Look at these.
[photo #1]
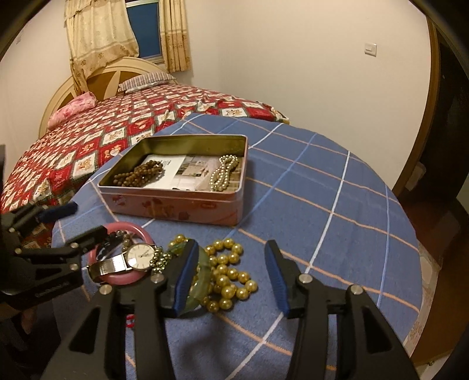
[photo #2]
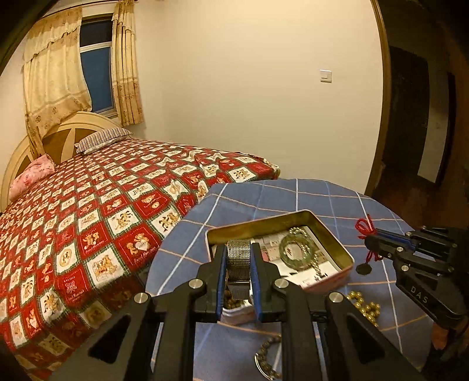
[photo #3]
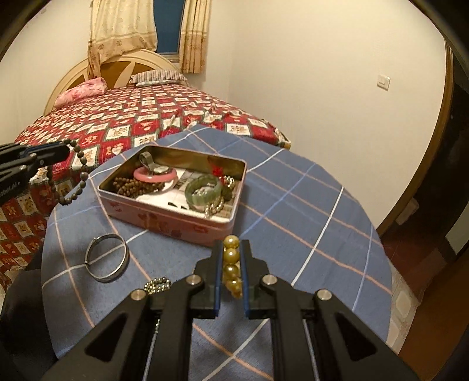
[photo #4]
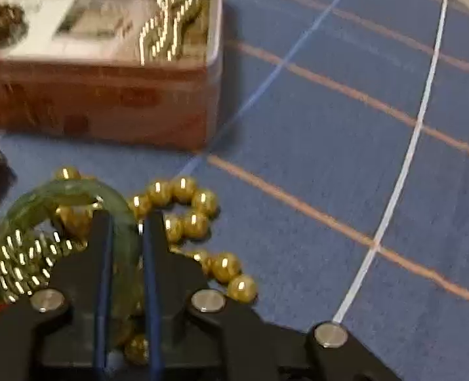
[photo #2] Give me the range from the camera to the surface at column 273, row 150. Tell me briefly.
About 62.3 inches.
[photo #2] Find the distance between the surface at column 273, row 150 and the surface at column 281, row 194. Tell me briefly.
Just about 48.6 inches.
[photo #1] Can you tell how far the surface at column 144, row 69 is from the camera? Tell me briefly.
Maybe 61.2 inches.
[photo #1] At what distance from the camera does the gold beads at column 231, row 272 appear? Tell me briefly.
Roughly 6.2 inches.
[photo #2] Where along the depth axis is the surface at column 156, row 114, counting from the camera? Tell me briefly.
82.3 inches, roughly.
